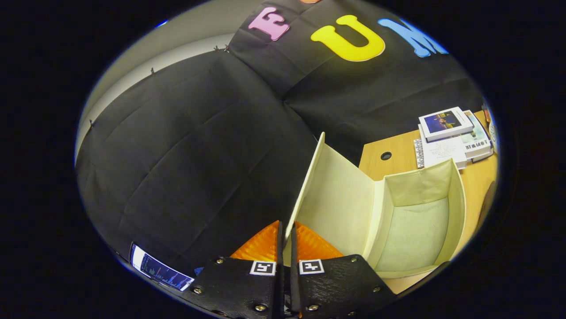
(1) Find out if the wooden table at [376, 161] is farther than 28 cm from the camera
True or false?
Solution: true
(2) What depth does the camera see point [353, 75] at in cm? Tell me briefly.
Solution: It's 53.3 cm away.
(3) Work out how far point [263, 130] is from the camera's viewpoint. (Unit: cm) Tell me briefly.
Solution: 74.5 cm, roughly.
